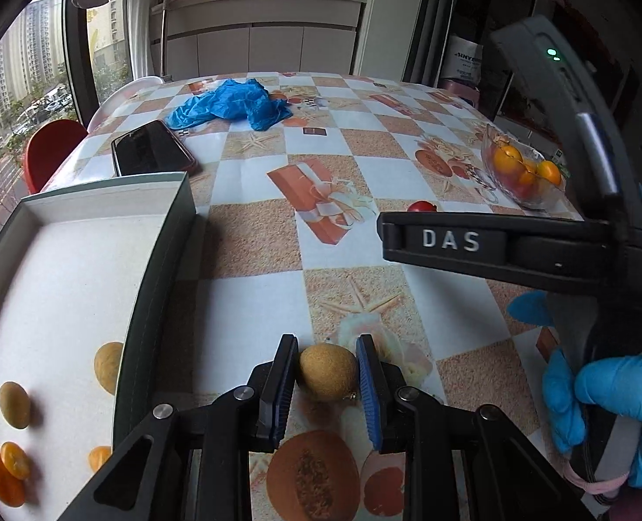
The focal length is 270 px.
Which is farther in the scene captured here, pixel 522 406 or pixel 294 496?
pixel 522 406

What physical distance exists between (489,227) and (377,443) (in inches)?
2.84

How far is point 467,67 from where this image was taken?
1160 mm

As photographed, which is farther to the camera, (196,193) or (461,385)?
(196,193)

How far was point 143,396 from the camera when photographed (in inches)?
3.65

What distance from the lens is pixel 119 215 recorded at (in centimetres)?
16.9

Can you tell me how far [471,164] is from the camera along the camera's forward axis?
286mm

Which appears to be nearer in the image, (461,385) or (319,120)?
(461,385)

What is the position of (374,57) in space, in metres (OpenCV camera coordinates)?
(0.277, -1.101, 1.133)

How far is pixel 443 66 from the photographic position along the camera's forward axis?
117.2 cm

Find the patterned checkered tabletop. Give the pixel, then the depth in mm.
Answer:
(253,246), 167 mm

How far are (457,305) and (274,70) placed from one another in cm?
157.4

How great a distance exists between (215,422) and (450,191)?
258mm

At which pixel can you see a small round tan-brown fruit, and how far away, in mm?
[328, 371], 97 mm

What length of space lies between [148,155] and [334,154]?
0.619 ft

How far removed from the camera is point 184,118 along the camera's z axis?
27.3 cm

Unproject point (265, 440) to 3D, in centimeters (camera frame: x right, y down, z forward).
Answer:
(-1.6, 5.0, 6.3)

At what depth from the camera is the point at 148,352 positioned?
104 mm

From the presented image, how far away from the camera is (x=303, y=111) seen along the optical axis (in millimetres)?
315
